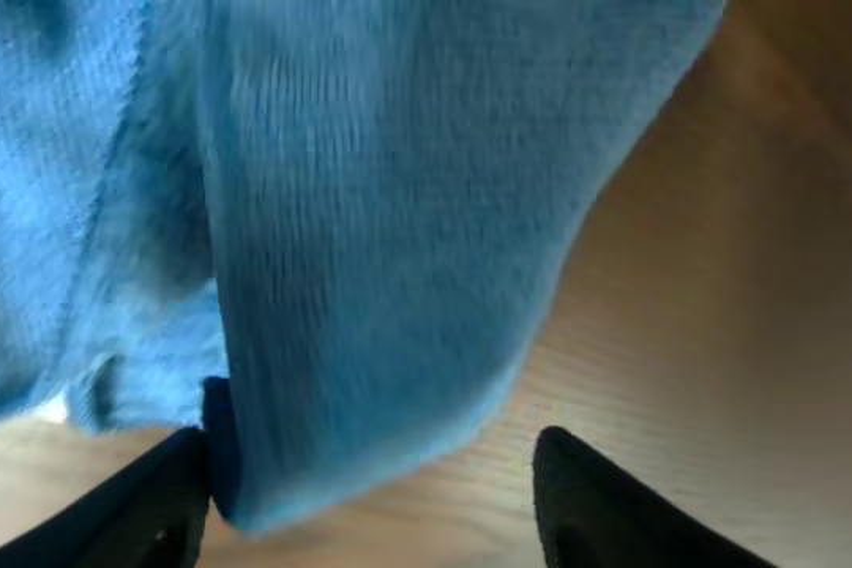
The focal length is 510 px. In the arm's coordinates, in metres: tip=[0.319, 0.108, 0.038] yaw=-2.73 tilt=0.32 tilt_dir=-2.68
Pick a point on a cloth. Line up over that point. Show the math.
Cloth: at (248, 191)
Spot straight below the gripper: (309, 344)
Error right in the picture: about -0.013 m
Error up in the picture: about 0.045 m
Picture right, in the arm's axes = (cos(yaw), sin(yaw)) = (cos(-2.73), sin(-2.73)) = (-0.916, -0.400)
Picture up, in the arm's axes = (-sin(yaw), cos(yaw)) = (0.400, -0.916)
Move = error right * picture right + error up * picture up = -0.013 * (-0.916, -0.400) + 0.045 * (0.400, -0.916) = (0.030, -0.036) m
New position = tip + move = (0.319, 0.108) + (0.030, -0.036) = (0.349, 0.072) m
Length of the move = sqrt(0.030^2 + (-0.036)^2) = 0.047 m
Already lined up (within 0.02 m)? 0.047 >= 0.02, so no
